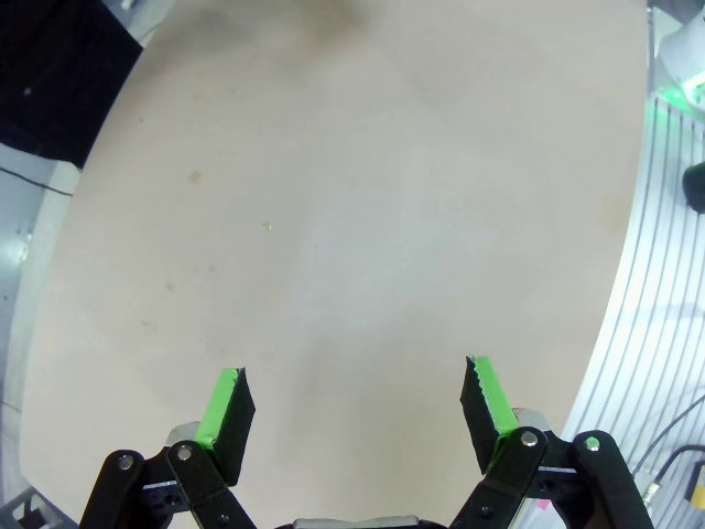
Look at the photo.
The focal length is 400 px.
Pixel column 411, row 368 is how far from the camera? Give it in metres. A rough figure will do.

0.35 metres.

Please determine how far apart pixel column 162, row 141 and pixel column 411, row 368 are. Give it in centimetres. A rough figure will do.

Just about 35 centimetres.

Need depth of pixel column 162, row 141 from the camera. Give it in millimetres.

392 millimetres, roughly.

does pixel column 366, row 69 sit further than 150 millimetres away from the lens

Yes

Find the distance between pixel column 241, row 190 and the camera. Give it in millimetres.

380 millimetres.

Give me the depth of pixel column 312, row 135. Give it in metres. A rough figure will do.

Around 0.38 metres.

